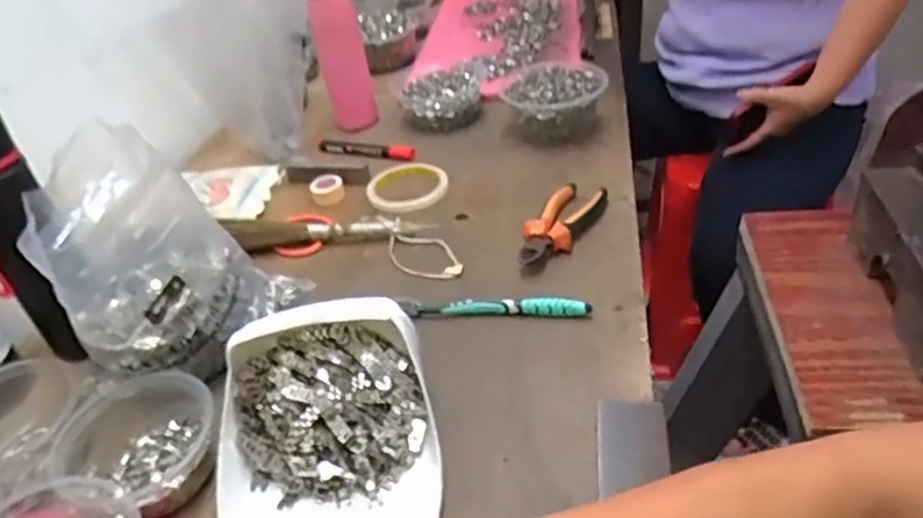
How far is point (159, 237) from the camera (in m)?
0.519
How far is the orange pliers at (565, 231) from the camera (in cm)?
71.3
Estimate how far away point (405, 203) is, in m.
0.836
